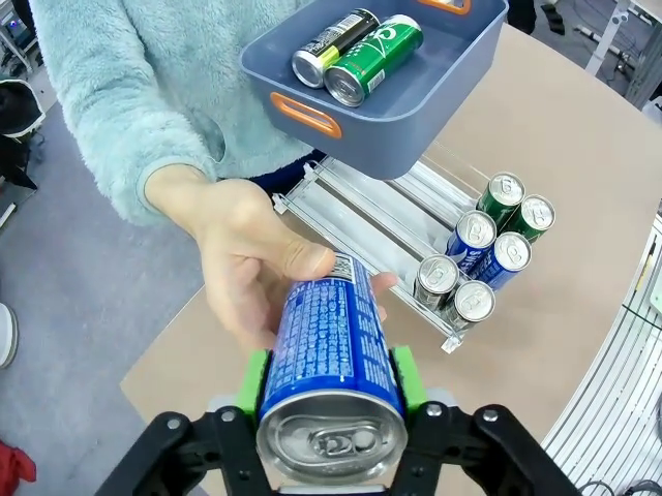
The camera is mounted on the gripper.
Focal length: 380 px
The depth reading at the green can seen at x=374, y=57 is 14 inches.
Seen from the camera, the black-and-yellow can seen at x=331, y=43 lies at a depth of 14 inches.
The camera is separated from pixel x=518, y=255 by 17 inches.
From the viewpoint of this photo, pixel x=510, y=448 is 3 inches away.
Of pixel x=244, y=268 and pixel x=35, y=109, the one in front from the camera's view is pixel x=244, y=268.
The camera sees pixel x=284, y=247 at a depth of 8 inches.
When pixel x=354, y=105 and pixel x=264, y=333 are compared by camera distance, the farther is pixel x=354, y=105.
